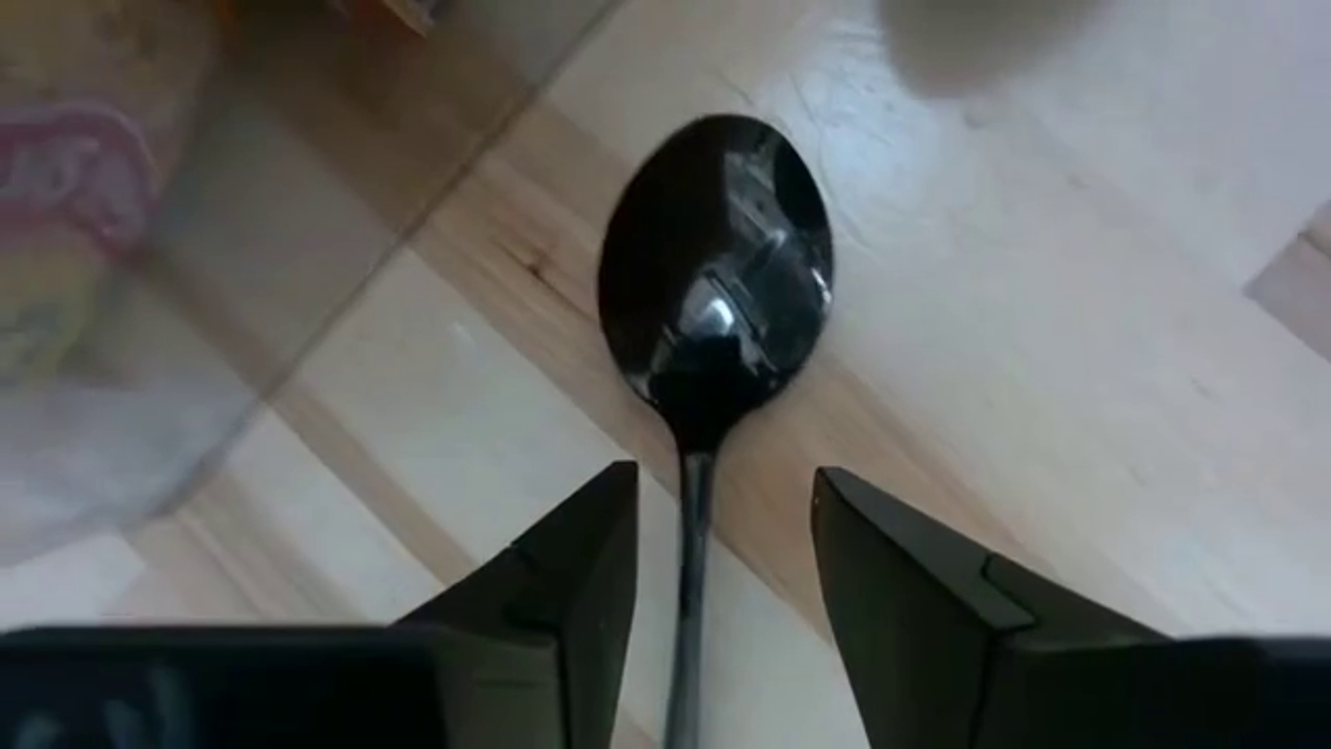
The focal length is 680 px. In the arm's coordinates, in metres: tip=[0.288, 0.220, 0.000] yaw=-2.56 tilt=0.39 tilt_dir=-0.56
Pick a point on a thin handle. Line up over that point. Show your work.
Thin handle: at (691, 562)
Where the gripper would land: (736, 483)
Offset right in the picture ≈ -0.007 m
Offset up in the picture ≈ -0.013 m
Picture right, in the arm's axes = (cos(yaw), sin(yaw)) = (cos(-2.56), sin(-2.56)) = (-0.836, -0.549)
Picture up, in the arm's axes = (-sin(yaw), cos(yaw)) = (0.549, -0.836)
Move = offset right · picture right + offset up · picture up = -0.007 · (-0.836, -0.549) + (-0.013) · (0.549, -0.836) = (-0.001, 0.015) m
Target = tip + move = (0.288, 0.220) + (-0.001, 0.015) = (0.287, 0.235) m
Distance to move = √((-0.001)² + 0.015²) = 0.015 m
Already lined up (within 0.02 m)? 0.015 < 0.02, so yes
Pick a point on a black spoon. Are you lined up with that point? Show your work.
Black spoon: at (716, 248)
Where the gripper would land: (736, 483)
Offset right in the picture ≈ -0.003 m
Offset up in the picture ≈ 0.041 m
Picture right, in the arm's axes = (cos(yaw), sin(yaw)) = (cos(-2.56), sin(-2.56)) = (-0.836, -0.549)
Picture up, in the arm's axes = (-sin(yaw), cos(yaw)) = (0.549, -0.836)
Move = offset right · picture right + offset up · picture up = -0.003 · (-0.836, -0.549) + 0.041 · (0.549, -0.836) = (0.025, -0.033) m
Target = tip + move = (0.288, 0.220) + (0.025, -0.033) = (0.313, 0.187) m
Distance to move = √(0.025² + (-0.033)²) = 0.041 m
Lined up (within 0.02 m)? 0.041 ≥ 0.02, so no
